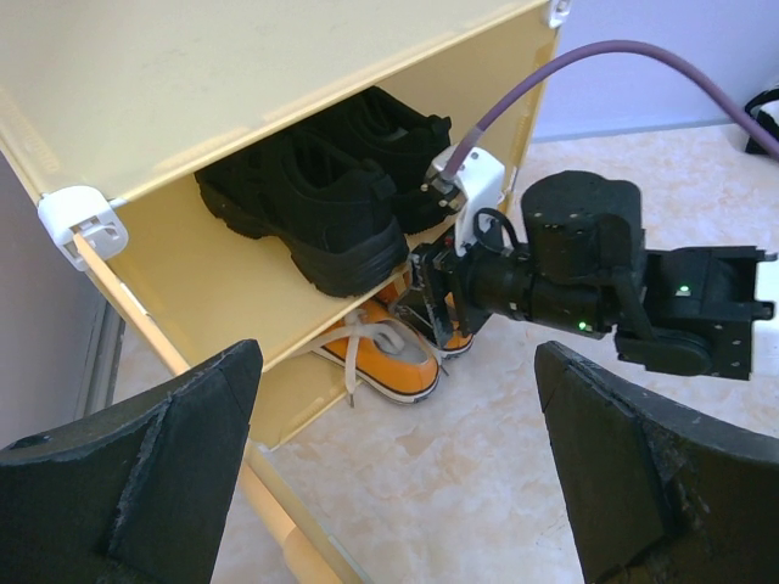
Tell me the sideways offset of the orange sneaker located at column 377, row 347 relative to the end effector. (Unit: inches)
0.9 inches to the left.
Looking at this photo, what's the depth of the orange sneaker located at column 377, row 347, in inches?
20.1 inches.
